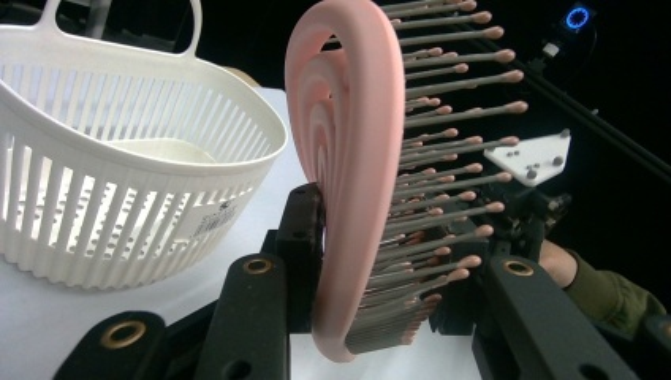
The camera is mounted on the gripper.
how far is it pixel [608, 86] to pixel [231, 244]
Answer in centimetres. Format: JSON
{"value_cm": 125.8}
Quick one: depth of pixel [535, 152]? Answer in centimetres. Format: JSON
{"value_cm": 27.6}
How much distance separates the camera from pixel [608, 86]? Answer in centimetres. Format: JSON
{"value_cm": 104.9}
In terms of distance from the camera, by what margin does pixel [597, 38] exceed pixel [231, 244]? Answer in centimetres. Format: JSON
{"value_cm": 76.5}
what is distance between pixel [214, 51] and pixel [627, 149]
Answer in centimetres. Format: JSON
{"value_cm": 161.1}
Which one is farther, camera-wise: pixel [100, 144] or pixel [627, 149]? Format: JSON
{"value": "pixel [627, 149]"}
